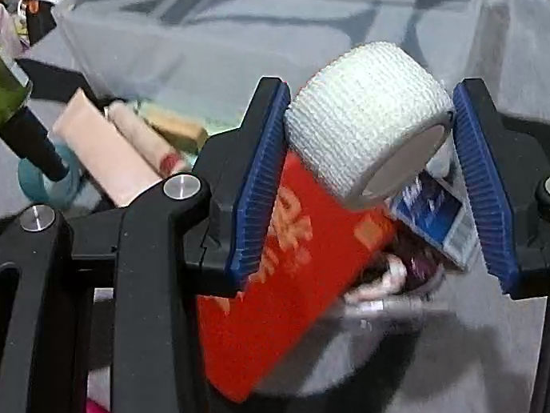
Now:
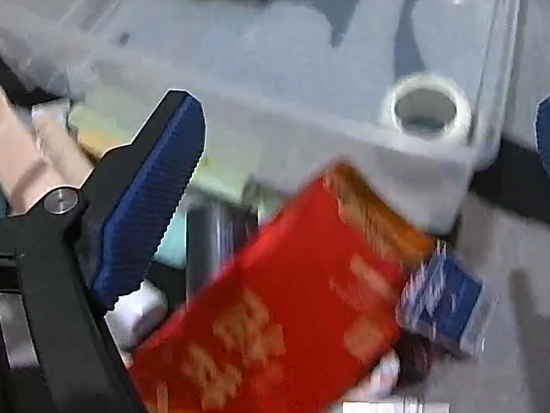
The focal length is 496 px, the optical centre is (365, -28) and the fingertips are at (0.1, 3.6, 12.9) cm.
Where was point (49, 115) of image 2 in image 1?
[122, 108]
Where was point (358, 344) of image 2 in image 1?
[365, 235]
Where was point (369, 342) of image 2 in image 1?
[373, 235]
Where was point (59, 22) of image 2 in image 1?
[125, 46]
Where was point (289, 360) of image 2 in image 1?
[314, 244]
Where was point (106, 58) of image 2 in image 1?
[169, 71]
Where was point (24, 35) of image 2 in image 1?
[96, 57]
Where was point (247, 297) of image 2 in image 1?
[284, 192]
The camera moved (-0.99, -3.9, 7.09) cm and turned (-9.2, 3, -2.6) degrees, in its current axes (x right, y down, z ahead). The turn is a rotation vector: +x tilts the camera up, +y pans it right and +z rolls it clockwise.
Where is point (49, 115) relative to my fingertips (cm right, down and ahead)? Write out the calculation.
In image 1: (122, 108)
Lens distortion: too large to triangulate
Depth ≈ 20.3 cm
Right of the camera ≈ -15.8 cm
Down from the camera ≈ 7.1 cm
From the fingertips = (right, down, depth) - fingertips = (-15.8, 7.1, 20.3) - (0.1, 3.6, 12.9) = (-15.9, 3.5, 7.4) cm
Would the fingertips close on that exact spot? no
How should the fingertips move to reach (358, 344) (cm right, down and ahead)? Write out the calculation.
In image 1: (365, 235)
Lens distortion: too large to triangulate
Depth ≈ 12.3 cm
Right of the camera ≈ -0.2 cm
Down from the camera ≈ 11.7 cm
From the fingertips = (right, down, depth) - fingertips = (-0.2, 11.7, 12.3) - (0.1, 3.6, 12.9) = (-0.3, 8.1, -0.6) cm
Would the fingertips close on that exact spot? no
